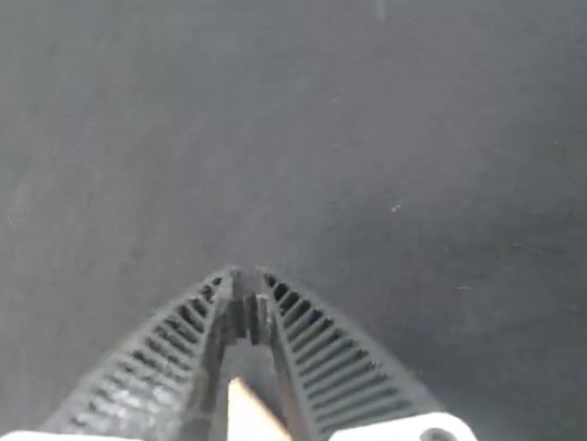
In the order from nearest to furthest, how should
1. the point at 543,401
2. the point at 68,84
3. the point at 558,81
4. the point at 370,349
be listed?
the point at 370,349 < the point at 543,401 < the point at 558,81 < the point at 68,84

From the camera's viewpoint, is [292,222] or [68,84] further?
[68,84]

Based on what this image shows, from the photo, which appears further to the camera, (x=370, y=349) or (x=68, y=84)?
(x=68, y=84)

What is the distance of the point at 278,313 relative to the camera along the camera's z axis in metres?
0.111

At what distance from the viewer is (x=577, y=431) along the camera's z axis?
0.474 feet

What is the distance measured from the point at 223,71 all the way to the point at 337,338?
0.128 metres

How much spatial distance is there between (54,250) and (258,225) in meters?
0.079

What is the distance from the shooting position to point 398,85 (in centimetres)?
18.1

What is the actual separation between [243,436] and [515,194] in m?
0.116

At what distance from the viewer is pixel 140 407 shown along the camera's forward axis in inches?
3.28

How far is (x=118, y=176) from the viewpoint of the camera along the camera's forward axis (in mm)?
189

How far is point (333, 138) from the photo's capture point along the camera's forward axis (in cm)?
18.0

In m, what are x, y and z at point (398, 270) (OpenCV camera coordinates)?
(0.035, 0.016, 0.164)

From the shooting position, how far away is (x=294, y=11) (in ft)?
0.645

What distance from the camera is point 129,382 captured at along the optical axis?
3.47 inches

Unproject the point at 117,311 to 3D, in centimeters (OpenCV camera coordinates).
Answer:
(-6.3, 3.2, 17.5)

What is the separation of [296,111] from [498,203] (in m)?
0.077

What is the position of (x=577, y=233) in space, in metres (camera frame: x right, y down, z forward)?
(0.089, 0.004, 0.159)

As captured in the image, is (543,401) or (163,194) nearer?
(543,401)

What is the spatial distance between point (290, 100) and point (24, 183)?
111 mm

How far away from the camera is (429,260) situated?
16.3 cm

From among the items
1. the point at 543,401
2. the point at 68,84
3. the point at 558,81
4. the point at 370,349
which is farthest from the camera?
the point at 68,84
